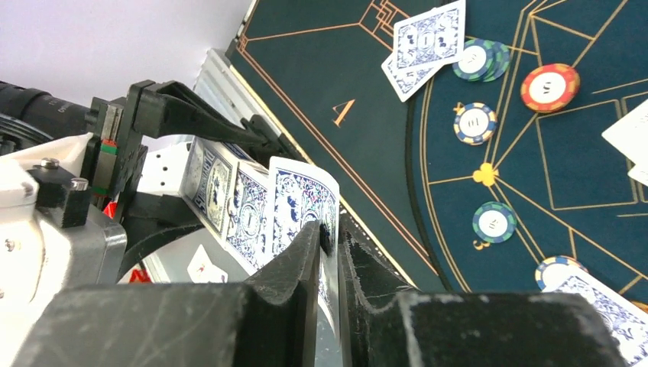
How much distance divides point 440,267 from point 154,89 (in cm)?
33.5

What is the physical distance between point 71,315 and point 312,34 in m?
0.513

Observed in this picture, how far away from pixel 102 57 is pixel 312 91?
363 mm

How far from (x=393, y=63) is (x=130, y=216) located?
1.071 ft

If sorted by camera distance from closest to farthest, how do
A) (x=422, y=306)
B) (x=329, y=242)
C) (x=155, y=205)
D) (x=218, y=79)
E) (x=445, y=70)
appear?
(x=422, y=306) → (x=329, y=242) → (x=155, y=205) → (x=445, y=70) → (x=218, y=79)

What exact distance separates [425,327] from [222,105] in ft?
2.148

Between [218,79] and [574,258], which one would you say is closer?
[574,258]

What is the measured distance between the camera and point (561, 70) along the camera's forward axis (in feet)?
0.923

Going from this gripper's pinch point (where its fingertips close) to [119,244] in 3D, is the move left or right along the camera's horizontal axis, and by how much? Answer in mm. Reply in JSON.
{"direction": "left", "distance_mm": 84}

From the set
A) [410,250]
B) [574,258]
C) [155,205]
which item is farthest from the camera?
[410,250]

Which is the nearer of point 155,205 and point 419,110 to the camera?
point 155,205

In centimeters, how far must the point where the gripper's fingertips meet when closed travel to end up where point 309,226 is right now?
2.1

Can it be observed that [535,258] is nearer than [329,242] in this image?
No

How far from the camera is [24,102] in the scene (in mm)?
177

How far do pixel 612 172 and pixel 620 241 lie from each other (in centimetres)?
5.9

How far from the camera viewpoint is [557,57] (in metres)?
0.301

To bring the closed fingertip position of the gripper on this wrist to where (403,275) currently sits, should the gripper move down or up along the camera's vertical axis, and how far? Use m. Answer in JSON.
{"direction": "down", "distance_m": 0.083}

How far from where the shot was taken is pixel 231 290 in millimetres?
35

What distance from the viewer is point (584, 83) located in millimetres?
291

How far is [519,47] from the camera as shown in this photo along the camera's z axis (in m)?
0.320

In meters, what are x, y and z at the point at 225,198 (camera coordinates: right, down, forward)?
(-0.069, 0.007, 0.221)

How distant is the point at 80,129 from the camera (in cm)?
18.4

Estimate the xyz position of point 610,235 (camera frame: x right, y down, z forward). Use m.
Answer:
(0.244, 0.041, 0.285)

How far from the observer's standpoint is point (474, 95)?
34.8cm

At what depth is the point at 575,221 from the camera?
11.80 inches

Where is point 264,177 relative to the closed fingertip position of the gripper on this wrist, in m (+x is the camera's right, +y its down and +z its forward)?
(-0.036, -0.033, 0.047)

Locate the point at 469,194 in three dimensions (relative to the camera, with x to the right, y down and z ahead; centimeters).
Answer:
(15.0, 0.7, 35.7)
